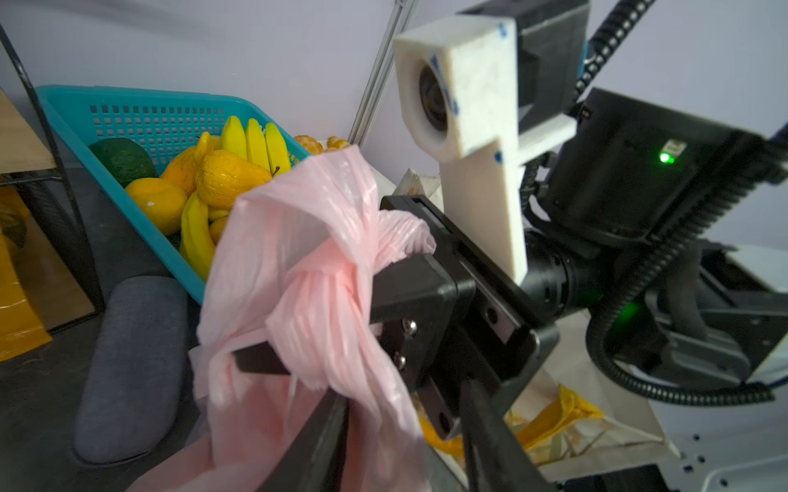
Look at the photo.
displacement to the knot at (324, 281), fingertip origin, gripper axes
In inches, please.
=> Left by 0.8 inches, up by 1.7 inches and forward by 0.1 inches.
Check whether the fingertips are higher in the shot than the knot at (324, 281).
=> No.
